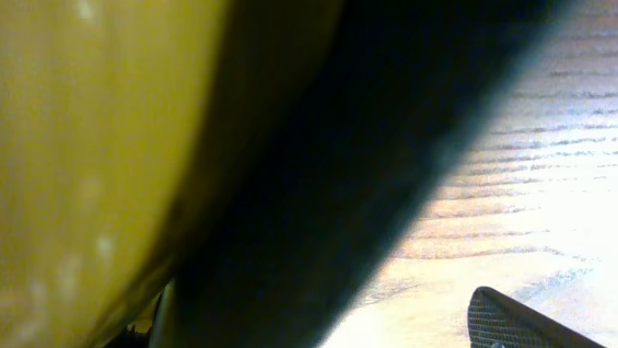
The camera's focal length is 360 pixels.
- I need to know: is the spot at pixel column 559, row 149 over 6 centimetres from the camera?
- Yes
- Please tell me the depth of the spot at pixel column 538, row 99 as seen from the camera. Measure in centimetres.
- The spot at pixel column 538, row 99 lies at roughly 10.4 centimetres from the camera.
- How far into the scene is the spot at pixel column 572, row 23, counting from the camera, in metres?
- The spot at pixel column 572, row 23 appears at a camera distance of 0.094 metres.
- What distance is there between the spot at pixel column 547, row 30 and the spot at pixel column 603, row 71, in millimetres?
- The Euclidean distance from the spot at pixel column 547, row 30 to the spot at pixel column 603, row 71 measures 24 millimetres.
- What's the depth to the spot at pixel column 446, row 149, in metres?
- The range from the camera to the spot at pixel column 446, row 149 is 0.111 metres.
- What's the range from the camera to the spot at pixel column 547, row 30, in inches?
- The range from the camera to the spot at pixel column 547, row 30 is 3.7 inches.
